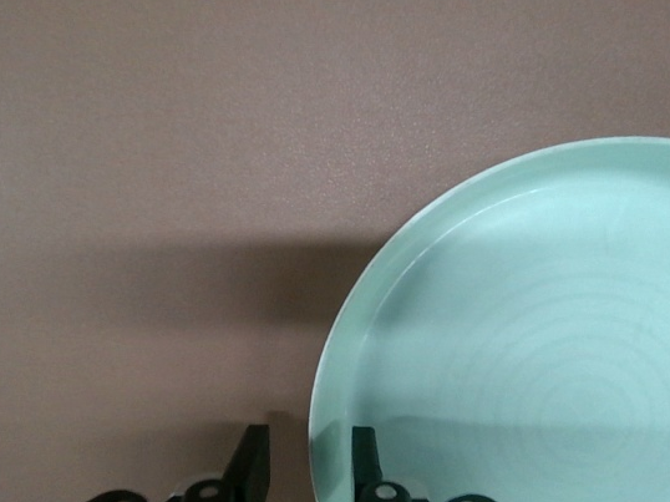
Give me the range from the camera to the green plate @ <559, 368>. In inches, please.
Around 6.1 inches

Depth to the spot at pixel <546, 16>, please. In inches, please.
Around 6.0 inches

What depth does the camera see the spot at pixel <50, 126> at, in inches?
Around 6.4 inches

